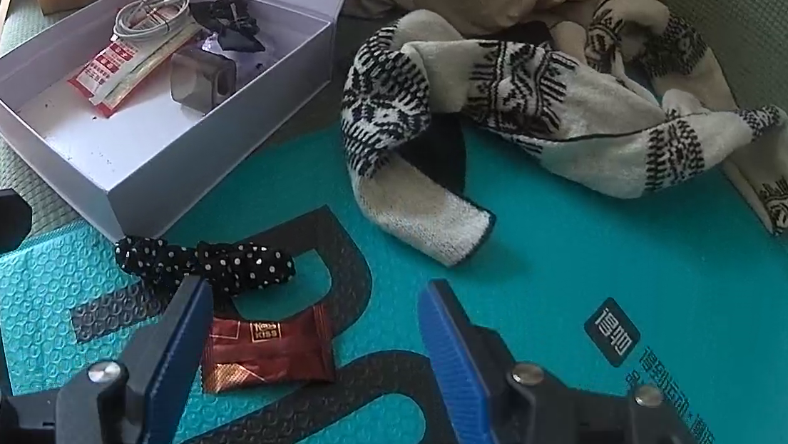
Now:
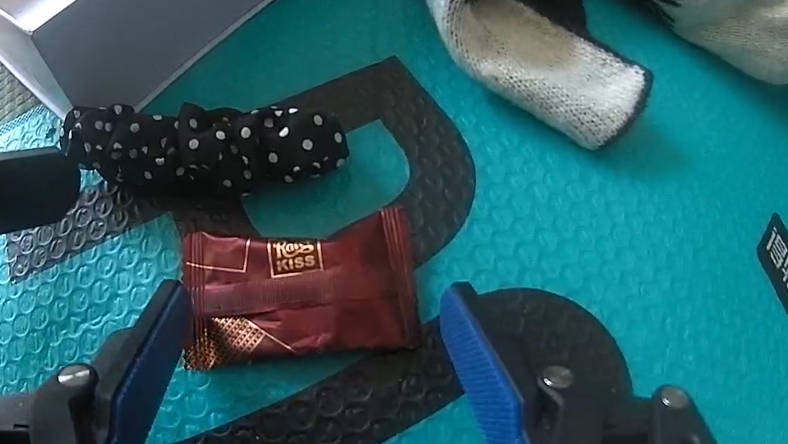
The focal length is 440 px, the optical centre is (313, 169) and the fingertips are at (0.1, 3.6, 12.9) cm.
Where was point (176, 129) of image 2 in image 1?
[196, 257]
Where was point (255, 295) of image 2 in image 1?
[243, 351]
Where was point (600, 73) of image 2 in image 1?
[460, 217]
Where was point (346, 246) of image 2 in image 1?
[294, 325]
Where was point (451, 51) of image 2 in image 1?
[360, 207]
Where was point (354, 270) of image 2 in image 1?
[298, 338]
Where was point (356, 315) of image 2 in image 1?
[299, 362]
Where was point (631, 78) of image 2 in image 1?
[480, 220]
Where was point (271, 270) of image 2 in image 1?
[252, 337]
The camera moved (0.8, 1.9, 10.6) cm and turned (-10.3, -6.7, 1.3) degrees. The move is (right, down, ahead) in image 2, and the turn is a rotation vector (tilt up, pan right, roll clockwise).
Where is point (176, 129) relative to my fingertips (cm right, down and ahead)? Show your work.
Match in image 1: (196, 257)
Lens distortion: small
Corrected for the turn = (196, 257) rotated by (10.3, 6.7, -1.3) degrees = (253, 178)
Shift in x = 253 - 176 = 77 px
Pixels from centre = 253 - 313 = -60 px
Depth = (focal length * move right - pixels from centre * move ahead) / shift = (440 * 0.8 - (-60) * 10.6) / 77 = (352 - (-636)) / 77 = 988 / 77 = 12.8 cm
Right of the camera: about -4.2 cm
Down from the camera: about -1.2 cm
From the fingertips = (right, down, depth) - fingertips = (-4.2, -1.2, 12.8) - (0.1, 3.6, 12.9) = (-4.3, -4.8, -0.1) cm
Between the fingers? no
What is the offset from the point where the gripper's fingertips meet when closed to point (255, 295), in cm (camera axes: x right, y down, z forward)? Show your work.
Match in image 1: (243, 351)
Lens distortion: too large to triangulate
Estimated depth: about 12.1 cm
Right of the camera: about -1.7 cm
Down from the camera: about 3.6 cm
From the fingertips = (right, down, depth) - fingertips = (-1.7, 3.6, 12.1) - (0.1, 3.6, 12.9) = (-1.8, 0.0, -0.8) cm
Between the fingers? yes
